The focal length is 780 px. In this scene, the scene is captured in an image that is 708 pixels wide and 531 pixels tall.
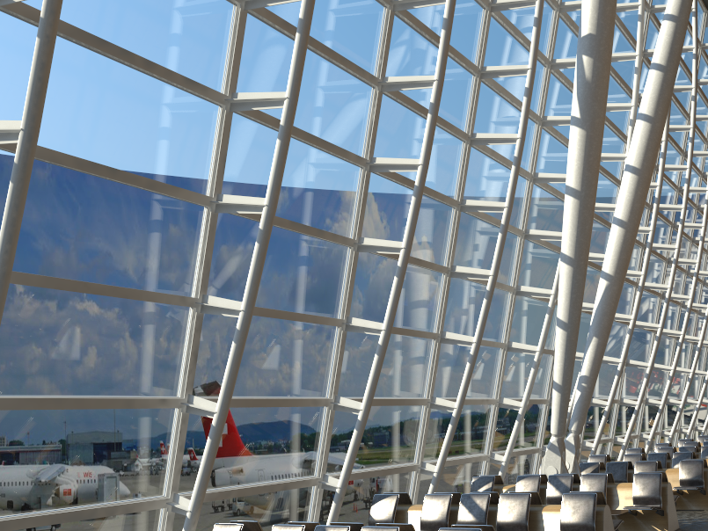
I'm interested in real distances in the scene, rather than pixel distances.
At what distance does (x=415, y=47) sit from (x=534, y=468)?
9.93 m

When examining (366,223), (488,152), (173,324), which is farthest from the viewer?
(488,152)

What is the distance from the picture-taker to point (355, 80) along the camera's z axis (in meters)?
10.7

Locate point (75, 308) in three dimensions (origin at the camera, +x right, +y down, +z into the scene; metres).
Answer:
(-2.64, 0.41, 7.46)

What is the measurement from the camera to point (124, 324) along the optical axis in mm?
7918

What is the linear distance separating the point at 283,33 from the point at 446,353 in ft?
20.4

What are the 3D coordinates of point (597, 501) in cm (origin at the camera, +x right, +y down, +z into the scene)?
(291, 281, 892)

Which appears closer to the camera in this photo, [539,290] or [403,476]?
[403,476]

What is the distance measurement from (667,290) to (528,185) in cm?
822

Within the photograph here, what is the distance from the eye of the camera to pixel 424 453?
1287 centimetres

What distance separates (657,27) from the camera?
2088 centimetres

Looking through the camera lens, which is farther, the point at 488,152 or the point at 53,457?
the point at 488,152

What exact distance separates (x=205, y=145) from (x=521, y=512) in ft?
18.3

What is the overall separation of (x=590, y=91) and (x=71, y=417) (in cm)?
955

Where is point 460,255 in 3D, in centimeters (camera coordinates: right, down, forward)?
(184, -17, 1341)

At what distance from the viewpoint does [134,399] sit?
314 inches

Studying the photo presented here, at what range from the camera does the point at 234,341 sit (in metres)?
8.18

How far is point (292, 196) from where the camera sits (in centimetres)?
983

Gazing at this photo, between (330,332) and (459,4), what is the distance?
5.77 m

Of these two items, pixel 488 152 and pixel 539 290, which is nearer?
pixel 488 152

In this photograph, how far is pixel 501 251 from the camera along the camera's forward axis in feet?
41.1

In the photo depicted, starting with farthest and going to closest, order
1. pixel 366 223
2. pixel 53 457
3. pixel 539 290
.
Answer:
1. pixel 539 290
2. pixel 366 223
3. pixel 53 457

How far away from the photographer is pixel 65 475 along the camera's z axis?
7471mm
